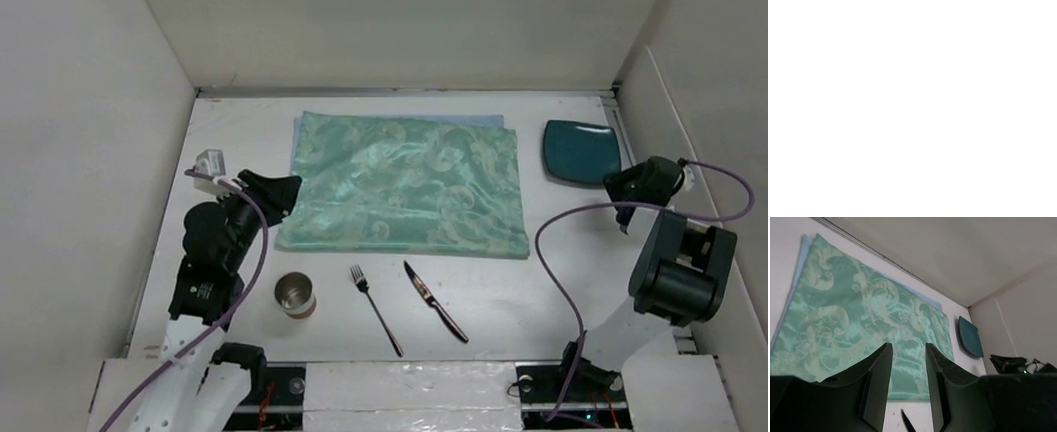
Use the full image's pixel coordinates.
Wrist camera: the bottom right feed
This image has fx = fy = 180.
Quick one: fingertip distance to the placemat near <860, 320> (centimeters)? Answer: Roughly 31.1 centimeters
